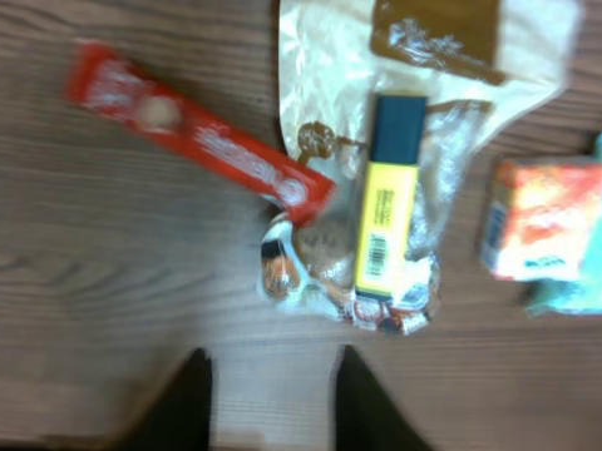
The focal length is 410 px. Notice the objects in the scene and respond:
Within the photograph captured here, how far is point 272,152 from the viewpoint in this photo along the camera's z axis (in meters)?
0.232

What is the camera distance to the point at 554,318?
1.072 ft

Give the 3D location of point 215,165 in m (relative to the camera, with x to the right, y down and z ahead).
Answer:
(-0.049, -0.034, 0.230)

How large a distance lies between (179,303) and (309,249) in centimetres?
10.8

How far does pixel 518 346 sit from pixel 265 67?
0.289m

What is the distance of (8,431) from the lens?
336mm

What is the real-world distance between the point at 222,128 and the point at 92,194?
0.323 feet

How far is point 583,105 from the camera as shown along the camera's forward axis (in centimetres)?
25.3

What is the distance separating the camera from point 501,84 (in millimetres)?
207

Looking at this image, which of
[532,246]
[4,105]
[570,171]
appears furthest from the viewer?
[532,246]

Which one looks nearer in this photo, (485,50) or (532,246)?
(485,50)

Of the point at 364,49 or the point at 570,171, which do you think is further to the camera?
the point at 570,171

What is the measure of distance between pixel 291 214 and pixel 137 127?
0.335 feet

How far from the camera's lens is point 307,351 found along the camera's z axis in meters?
0.321

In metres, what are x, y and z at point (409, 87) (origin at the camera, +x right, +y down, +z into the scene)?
(0.053, -0.068, 0.205)

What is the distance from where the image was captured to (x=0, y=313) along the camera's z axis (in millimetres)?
280

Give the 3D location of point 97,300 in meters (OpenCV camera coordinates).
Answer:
(-0.147, 0.054, 0.282)

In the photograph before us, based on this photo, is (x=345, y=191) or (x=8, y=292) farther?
(x=8, y=292)

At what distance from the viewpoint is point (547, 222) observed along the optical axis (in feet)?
0.843

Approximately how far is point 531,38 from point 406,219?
11.6cm

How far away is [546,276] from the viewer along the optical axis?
279mm

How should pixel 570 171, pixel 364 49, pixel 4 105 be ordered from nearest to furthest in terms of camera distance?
1. pixel 364 49
2. pixel 4 105
3. pixel 570 171

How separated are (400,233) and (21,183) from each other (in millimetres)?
229
